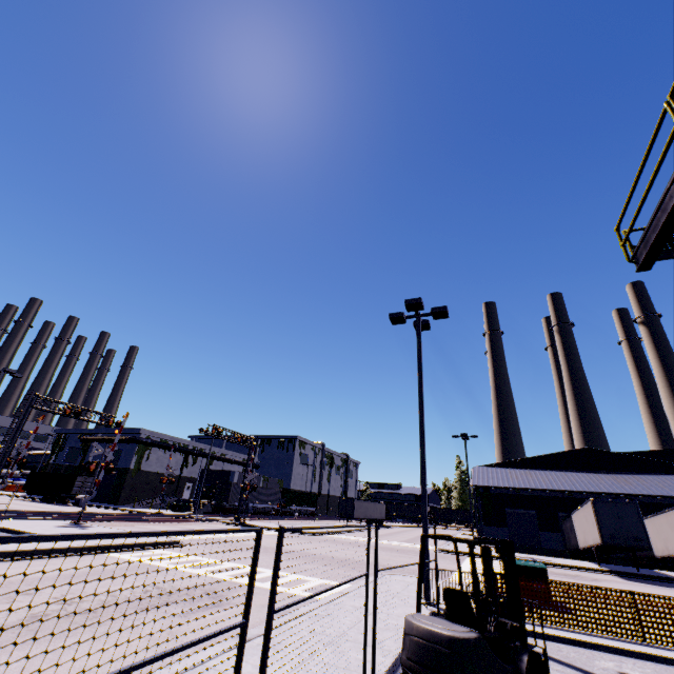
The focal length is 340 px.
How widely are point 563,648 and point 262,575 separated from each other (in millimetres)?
9930

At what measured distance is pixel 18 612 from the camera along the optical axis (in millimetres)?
7375

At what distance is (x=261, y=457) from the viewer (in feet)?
251

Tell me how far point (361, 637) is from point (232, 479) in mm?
57475

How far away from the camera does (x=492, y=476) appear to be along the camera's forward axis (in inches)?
1453

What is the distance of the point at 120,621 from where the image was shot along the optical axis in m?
7.36

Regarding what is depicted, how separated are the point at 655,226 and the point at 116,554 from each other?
21.1m

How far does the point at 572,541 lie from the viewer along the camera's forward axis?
31.0 metres

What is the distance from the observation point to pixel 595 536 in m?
23.3

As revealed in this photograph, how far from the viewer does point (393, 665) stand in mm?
5934

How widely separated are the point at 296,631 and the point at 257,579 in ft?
21.1

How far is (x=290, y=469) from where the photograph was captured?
236 feet

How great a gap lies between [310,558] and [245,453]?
65.3 m

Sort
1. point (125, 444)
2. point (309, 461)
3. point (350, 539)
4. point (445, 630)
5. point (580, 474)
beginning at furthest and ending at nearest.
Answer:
point (309, 461) → point (125, 444) → point (580, 474) → point (350, 539) → point (445, 630)

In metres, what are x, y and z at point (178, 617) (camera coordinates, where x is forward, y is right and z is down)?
(7.91, -3.72, 6.59)

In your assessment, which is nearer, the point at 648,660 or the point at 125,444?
the point at 648,660

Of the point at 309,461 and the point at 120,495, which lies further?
the point at 309,461

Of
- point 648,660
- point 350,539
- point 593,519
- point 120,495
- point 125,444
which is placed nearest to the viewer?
point 648,660

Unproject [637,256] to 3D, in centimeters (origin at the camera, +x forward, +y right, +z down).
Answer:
(725, 647, -173)

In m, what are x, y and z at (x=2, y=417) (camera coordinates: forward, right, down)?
(78.56, -77.95, 18.78)

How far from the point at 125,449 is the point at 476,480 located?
50466 millimetres

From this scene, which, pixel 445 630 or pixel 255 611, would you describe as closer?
pixel 445 630

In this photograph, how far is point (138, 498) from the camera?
2003 inches
